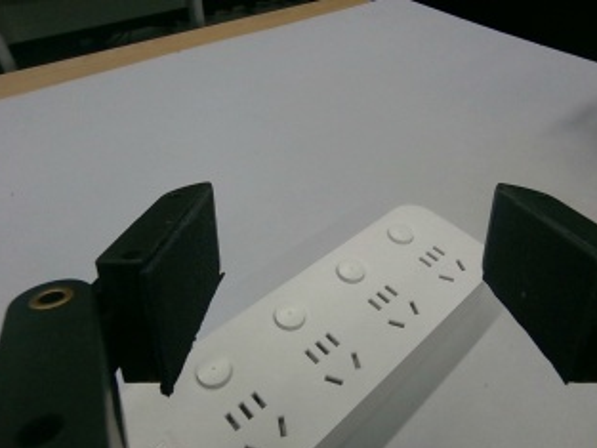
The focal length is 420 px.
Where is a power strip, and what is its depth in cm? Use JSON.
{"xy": [298, 368], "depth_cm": 17.9}
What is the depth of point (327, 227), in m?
0.287
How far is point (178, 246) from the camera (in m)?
0.084
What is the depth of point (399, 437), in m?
0.190
